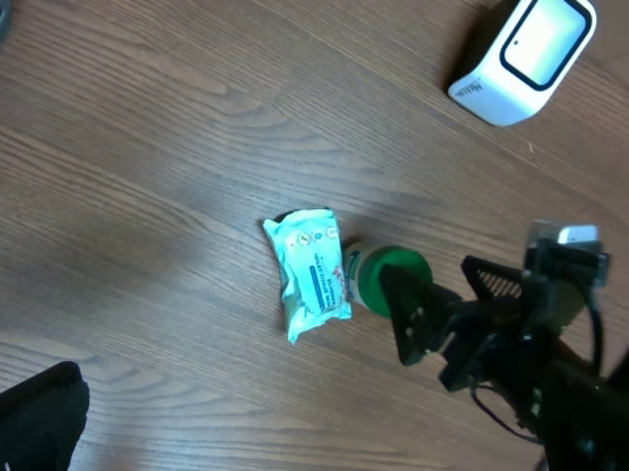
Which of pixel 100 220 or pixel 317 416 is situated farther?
pixel 317 416

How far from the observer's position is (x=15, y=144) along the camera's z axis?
0.355m

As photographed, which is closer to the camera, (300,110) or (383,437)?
(300,110)

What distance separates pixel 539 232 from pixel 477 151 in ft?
0.832

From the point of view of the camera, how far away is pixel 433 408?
51.0 centimetres

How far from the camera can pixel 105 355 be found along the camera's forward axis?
389 millimetres

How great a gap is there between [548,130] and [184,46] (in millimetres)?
440

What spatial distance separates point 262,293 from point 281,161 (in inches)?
5.37

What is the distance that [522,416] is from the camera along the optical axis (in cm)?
27.9

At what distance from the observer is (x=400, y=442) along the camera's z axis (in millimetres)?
498

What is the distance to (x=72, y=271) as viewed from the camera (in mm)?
376

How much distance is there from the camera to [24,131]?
357 millimetres

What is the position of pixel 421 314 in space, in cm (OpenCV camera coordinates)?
(7.5, 5.6, 30.6)

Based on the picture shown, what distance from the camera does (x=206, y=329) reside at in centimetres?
41.8

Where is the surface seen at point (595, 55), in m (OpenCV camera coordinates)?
(0.356, -0.229, 0.555)

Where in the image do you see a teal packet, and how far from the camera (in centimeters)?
(311, 272), 41.8 centimeters

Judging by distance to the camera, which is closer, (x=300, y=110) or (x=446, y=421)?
(x=300, y=110)

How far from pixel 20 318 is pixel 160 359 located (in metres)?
0.129
